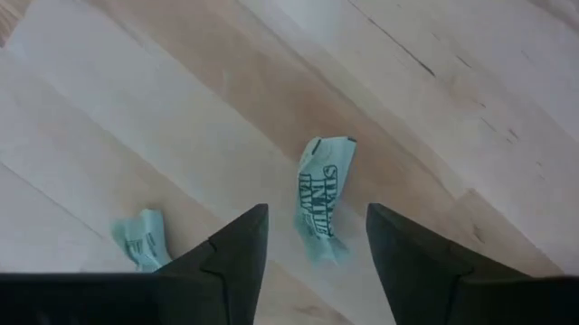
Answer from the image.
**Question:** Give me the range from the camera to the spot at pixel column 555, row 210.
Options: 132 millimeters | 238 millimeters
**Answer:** 132 millimeters

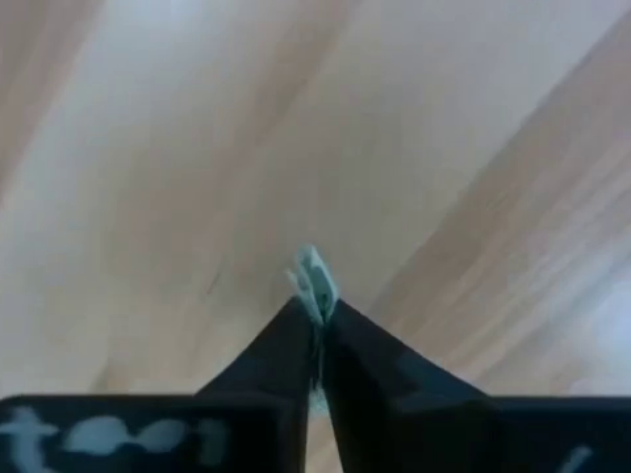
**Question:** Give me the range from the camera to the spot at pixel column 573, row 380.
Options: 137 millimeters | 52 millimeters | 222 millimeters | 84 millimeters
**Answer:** 137 millimeters

